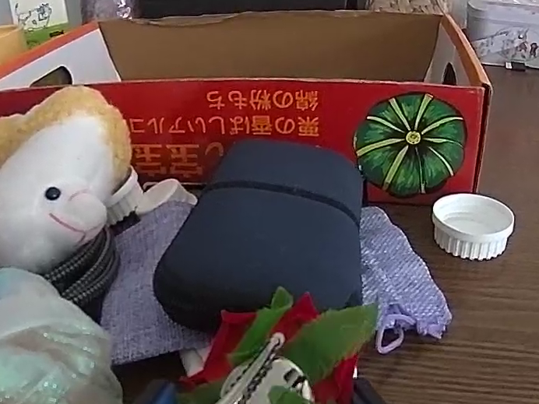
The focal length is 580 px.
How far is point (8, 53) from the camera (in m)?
0.514
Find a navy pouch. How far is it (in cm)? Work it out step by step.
Location: (278, 212)
Endpoints: (178, 234), (359, 238)
Size in the image = √((359 − 178)² + (238 − 234)²) = 181 px
Actual size ≈ 7.0 cm
Distance = focal length × actual size / size in the image = 580 × 7.0 / 181 = 22.4 cm
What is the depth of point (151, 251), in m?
0.252
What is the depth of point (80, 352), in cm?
15.8
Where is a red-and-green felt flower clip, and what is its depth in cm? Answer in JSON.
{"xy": [321, 342], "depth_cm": 13.7}
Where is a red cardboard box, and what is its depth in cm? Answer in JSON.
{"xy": [395, 93], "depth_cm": 27.9}
